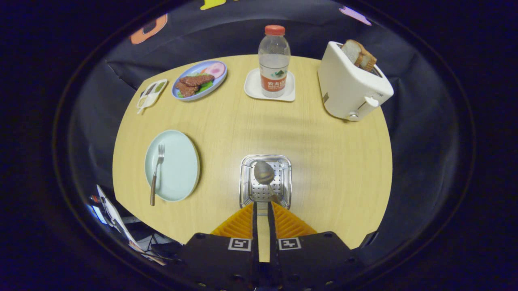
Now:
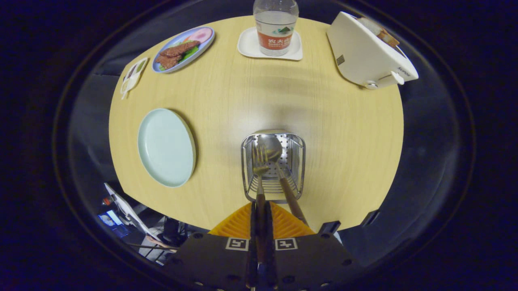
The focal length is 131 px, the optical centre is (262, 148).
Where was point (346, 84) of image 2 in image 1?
[332, 120]
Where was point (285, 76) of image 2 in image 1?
[281, 116]
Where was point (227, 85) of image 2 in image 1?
[234, 121]
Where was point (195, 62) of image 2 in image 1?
[209, 96]
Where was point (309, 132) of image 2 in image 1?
[299, 163]
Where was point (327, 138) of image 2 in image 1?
[316, 168]
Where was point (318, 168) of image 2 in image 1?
[308, 196]
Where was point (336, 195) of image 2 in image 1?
[328, 222]
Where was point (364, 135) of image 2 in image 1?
[351, 164]
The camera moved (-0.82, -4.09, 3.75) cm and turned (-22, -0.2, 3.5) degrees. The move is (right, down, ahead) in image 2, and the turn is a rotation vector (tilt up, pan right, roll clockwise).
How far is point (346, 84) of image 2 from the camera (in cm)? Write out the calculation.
Same point in image 1: (332, 120)
Lens distortion: too large to triangulate
Estimated depth ≈ 21.2 cm
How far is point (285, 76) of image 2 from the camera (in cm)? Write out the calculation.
Same point in image 1: (281, 116)
Lens distortion: too large to triangulate
Estimated depth ≈ 21.9 cm
